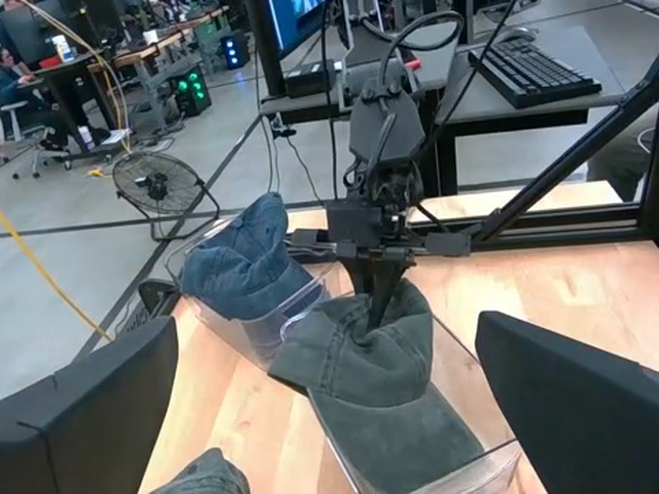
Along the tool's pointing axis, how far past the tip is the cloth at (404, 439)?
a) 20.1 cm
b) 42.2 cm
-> a) 20.1 cm
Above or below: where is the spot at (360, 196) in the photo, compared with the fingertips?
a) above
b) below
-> a) above
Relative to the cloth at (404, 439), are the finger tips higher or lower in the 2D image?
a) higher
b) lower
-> a) higher
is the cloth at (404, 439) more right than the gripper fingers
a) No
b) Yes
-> b) Yes
